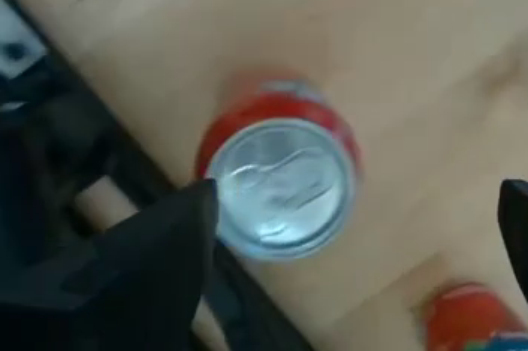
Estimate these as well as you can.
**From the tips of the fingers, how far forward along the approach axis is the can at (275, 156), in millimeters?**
69 millimeters

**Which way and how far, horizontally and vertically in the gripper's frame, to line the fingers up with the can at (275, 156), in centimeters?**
2.4 centimeters to the left and 2.1 centimeters down

